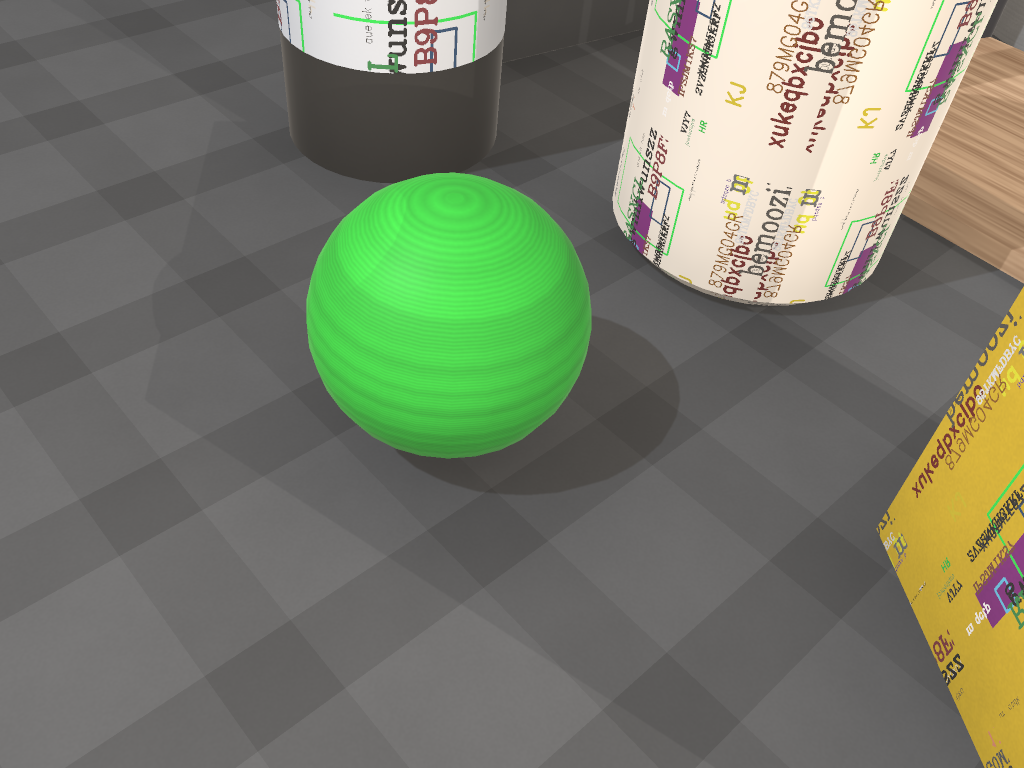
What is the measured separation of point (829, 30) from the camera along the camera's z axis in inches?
8.59

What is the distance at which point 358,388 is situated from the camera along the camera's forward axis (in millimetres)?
196

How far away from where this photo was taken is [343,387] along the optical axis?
20.0 cm

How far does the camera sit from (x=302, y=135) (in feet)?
1.042

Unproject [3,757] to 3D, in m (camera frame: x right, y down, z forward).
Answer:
(-0.095, 0.070, 0.172)

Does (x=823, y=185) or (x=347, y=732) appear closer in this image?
(x=347, y=732)

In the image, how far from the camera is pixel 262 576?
8.00 inches

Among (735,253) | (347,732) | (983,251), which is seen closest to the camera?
(347,732)

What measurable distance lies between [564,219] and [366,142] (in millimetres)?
70

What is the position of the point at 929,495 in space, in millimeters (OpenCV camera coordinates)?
(92, 25, 203)

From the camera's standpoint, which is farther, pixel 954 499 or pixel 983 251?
pixel 983 251

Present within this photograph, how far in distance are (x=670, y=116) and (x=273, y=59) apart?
18.9 cm

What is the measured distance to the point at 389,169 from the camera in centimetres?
31.1

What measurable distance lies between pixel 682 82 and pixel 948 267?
124mm

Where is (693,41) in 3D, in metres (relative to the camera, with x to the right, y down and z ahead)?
(0.047, -0.089, 0.239)

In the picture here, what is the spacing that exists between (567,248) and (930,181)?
18.9 cm

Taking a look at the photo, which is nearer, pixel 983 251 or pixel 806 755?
pixel 806 755

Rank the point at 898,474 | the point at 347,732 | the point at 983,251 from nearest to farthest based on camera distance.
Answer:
the point at 347,732
the point at 898,474
the point at 983,251

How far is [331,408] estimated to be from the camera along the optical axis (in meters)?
0.240

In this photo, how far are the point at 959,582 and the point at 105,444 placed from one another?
0.198 meters

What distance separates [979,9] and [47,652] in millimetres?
256

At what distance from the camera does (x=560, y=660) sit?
0.639ft

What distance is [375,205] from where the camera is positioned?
19.9 centimetres
